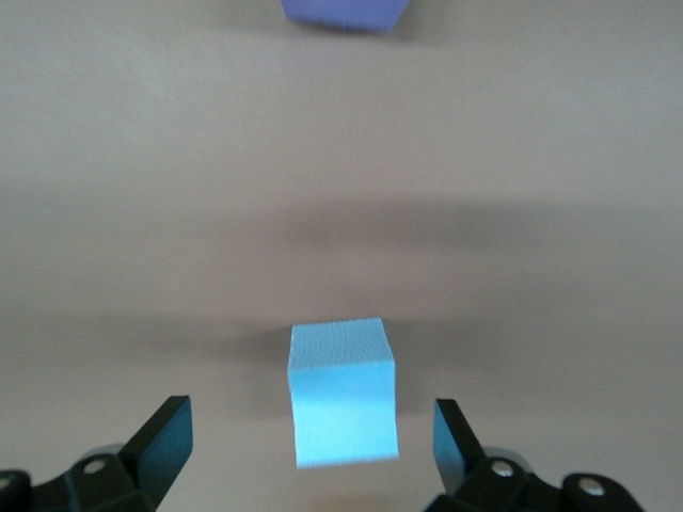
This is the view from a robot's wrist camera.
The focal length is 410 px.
distance camera the blue block seen at (345, 392)
Estimated at 8.9 in.
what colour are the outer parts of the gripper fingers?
black
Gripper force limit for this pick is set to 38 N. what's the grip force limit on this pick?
38 N
how far away is the spot at pixel (359, 428) from the camera in this shot
Close to 9.1 in.
what depth is the spot at pixel (269, 176) at
The depth is 9.8 in.
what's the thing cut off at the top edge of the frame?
It's a darker blue-purple block, only partly in view.
From where the camera stands, is the spot at pixel (447, 431) or the spot at pixel (560, 284) closer?
The nearer one is the spot at pixel (447, 431).
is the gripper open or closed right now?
open
